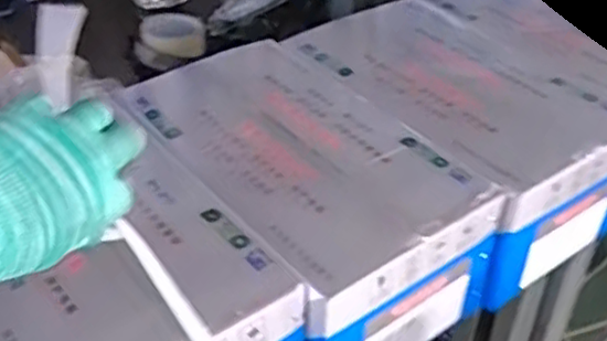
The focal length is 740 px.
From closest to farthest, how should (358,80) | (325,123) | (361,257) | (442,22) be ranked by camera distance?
(361,257) < (325,123) < (358,80) < (442,22)

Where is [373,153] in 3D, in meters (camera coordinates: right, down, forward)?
(0.072, -0.017, 0.758)

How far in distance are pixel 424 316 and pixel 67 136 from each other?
1.349 ft

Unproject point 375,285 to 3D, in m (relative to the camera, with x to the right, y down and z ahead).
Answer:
(0.063, 0.099, 0.641)

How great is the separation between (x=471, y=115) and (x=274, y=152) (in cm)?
22.6

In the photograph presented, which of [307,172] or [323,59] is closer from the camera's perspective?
[307,172]

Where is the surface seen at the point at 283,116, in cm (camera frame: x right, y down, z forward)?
(-2.2, -6.0, 81.5)

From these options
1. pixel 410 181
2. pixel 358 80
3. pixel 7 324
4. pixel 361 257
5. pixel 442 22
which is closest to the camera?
pixel 7 324

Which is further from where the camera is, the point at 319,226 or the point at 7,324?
the point at 319,226

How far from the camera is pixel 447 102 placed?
2.740 ft

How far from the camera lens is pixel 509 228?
75.1cm

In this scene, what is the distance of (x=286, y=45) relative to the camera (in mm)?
938

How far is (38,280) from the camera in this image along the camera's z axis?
23.88 inches

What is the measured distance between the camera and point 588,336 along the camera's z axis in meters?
1.55

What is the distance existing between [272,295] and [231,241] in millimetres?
73

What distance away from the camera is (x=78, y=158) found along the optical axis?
0.46 meters

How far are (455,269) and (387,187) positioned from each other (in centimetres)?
10.6

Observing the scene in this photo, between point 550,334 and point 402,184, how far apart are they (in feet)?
1.82

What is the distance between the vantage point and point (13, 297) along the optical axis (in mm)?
596

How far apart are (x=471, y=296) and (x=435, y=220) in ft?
0.50

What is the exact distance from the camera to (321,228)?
670 millimetres

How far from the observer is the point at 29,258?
17.13 inches

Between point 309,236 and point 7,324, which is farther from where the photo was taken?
point 309,236
